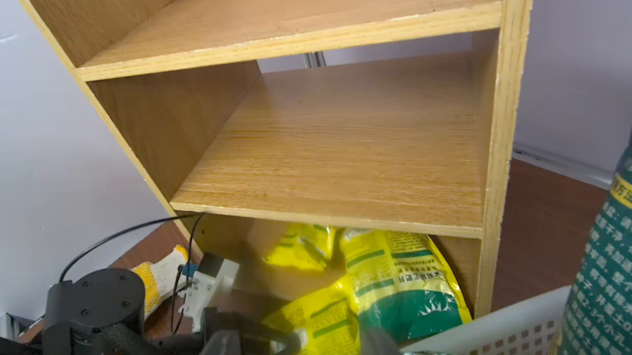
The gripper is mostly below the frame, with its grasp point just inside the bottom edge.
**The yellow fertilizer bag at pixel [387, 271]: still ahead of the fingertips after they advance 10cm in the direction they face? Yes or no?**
Yes

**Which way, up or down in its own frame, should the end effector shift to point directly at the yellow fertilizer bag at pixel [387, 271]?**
down

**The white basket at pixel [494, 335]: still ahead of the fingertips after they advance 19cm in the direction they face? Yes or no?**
No

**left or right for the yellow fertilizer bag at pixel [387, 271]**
right

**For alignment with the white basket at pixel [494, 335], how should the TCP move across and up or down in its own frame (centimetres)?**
right by 16.3, down by 14.0

